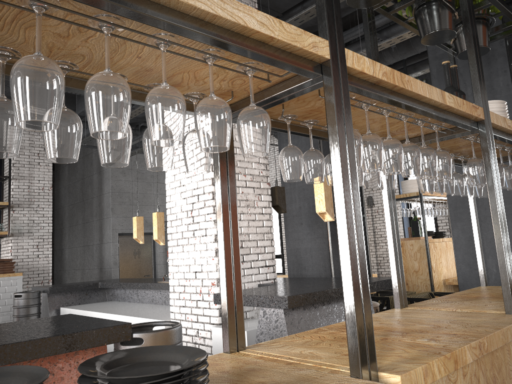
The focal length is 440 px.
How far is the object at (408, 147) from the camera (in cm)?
190.6
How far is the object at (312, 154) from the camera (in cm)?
191.4
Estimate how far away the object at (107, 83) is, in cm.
100.2
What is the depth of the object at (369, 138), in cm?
170.7
